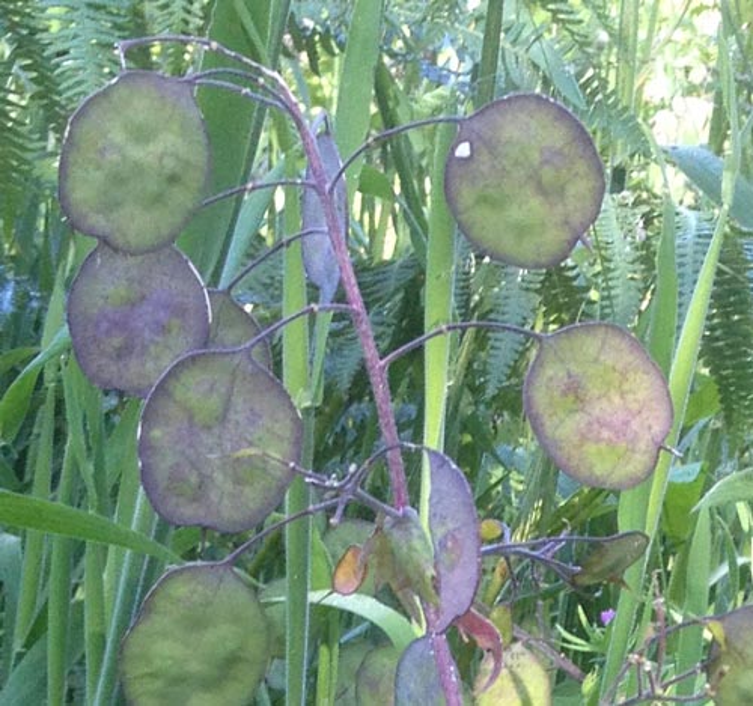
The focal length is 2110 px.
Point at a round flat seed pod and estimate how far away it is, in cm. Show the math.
Pixel: (134, 161)
Opposite edges: (115, 247), (157, 74)
Span in pixels = sqrt((157 - 115)**2 + (247 - 74)**2) = 178 px
True span ~ 4.0 cm
Distance from the camera = focal length * true span / span in pixels = 2110 * 4.0 / 178 = 47.4 cm
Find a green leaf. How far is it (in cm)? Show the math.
Pixel: (366, 611)
Opposite edges: (270, 598), (414, 632)
Span in pixels = sqrt((414 - 270)**2 + (632 - 598)**2) = 148 px
True span ~ 4.0 cm
Distance from the camera = focal length * true span / span in pixels = 2110 * 4.0 / 148 = 57.0 cm
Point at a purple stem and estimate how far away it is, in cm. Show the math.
Pixel: (353, 301)
Opposite edges: (280, 79), (407, 503)
Span in pixels = sqrt((407 - 280)**2 + (503 - 79)**2) = 443 px
True span ~ 10.3 cm
Distance from the camera = focal length * true span / span in pixels = 2110 * 10.3 / 443 = 49.1 cm
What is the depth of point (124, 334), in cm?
50.5
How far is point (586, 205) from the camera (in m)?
0.492
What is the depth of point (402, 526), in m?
0.465
